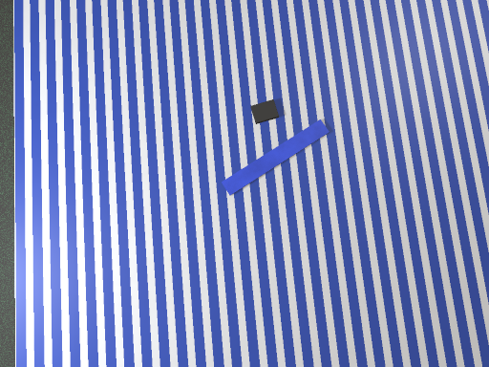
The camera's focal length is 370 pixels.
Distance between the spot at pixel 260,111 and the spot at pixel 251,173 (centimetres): 13.5 cm
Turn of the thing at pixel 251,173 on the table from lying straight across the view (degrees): 33°
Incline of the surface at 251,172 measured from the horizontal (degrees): 0°
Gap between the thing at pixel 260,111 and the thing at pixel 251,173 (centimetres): 5.3 cm
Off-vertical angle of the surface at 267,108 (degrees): 90°
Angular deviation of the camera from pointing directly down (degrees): 8°
